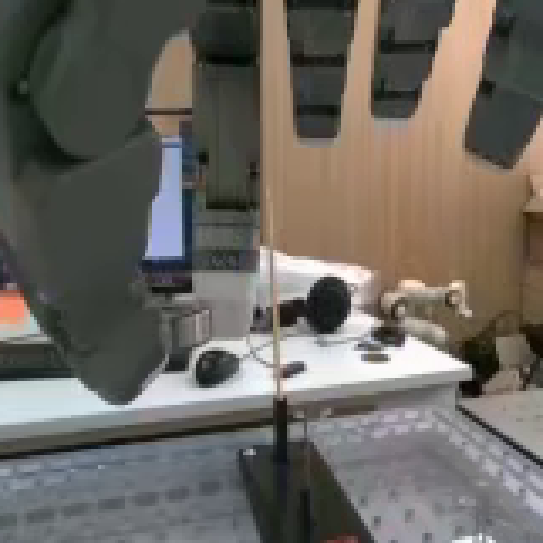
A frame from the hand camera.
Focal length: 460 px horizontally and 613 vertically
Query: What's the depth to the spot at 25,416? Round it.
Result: I'd estimate 27in.
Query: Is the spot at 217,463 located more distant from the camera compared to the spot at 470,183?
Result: No
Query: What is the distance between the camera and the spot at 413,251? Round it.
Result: About 115in from the camera.
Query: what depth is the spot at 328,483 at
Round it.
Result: Its depth is about 14in.
